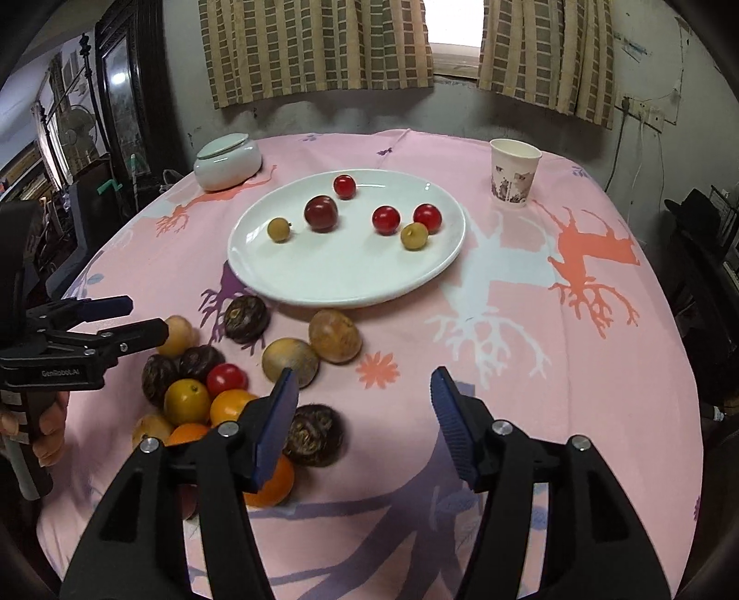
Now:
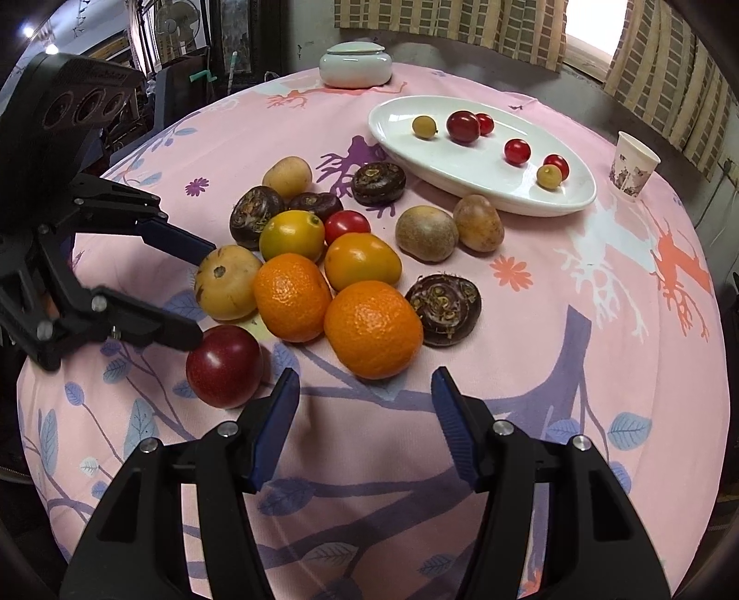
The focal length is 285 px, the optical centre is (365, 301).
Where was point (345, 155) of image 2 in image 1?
[218, 289]
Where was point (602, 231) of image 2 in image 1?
[484, 268]
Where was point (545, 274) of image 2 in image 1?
[415, 356]
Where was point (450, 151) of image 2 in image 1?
[312, 247]
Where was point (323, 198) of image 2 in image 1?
[202, 353]
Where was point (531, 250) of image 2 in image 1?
[398, 335]
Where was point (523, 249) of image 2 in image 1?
[389, 338]
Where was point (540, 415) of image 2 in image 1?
[425, 498]
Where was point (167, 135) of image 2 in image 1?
[81, 284]
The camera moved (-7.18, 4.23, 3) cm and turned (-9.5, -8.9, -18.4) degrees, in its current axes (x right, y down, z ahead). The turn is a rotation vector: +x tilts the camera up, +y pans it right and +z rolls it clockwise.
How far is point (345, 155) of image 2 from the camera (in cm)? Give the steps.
Match in image 1: (218, 289)
Lens distortion: too large to triangulate
Estimated depth ≈ 25.1 cm
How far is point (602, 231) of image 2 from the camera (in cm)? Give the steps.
Match in image 1: (484, 268)
Lens distortion: too large to triangulate
Estimated depth ≈ 20.6 cm
